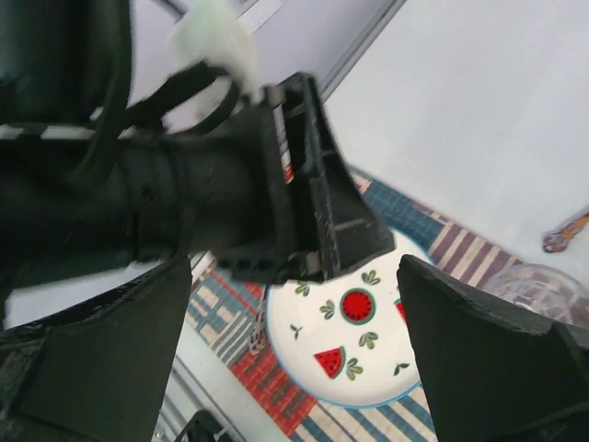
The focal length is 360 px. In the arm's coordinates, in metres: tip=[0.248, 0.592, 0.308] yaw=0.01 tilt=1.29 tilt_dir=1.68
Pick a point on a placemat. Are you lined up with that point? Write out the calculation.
Placemat: pixel (224, 304)
Where the gripper would land if lowered straight down: (304, 269)
Gap right in the picture: about -0.206 m
Gap up in the picture: about 0.036 m (as if seen from straight overhead; perspective puts the point's pixel below the landing spot)
Picture right, in the arm's axes = (cos(yaw), sin(yaw)) = (cos(0.01), sin(0.01)) = (1.000, 0.010)
Picture up, in the arm's axes = (-sin(yaw), cos(yaw)) = (-0.010, 1.000)
Move = gap right * picture right + gap up * picture up = -0.206 * (1.000, 0.010) + 0.036 * (-0.010, 1.000) = (-0.206, 0.034) m
New position = tip + move = (0.248, 0.592) + (-0.206, 0.034) = (0.042, 0.626) m
Length of the move = sqrt((-0.206)^2 + 0.034^2) = 0.209 m
Lined up (within 0.02 m)? 0.209 >= 0.02, so no
